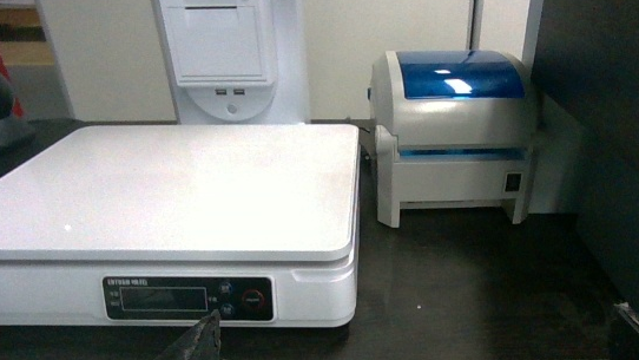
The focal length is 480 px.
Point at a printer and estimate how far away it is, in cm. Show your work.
Location: (454, 113)
Endpoints: (375, 139), (533, 135)
Size in pixels = √((533 - 375)² + (139 - 135)²) = 158 px
True size ≈ 16.5 cm
Depth = focal length · true size / size in pixels = 480 · 16.5 / 158 = 50.1 cm
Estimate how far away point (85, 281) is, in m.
0.367
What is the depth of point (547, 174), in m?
0.537
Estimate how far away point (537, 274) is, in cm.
47.7
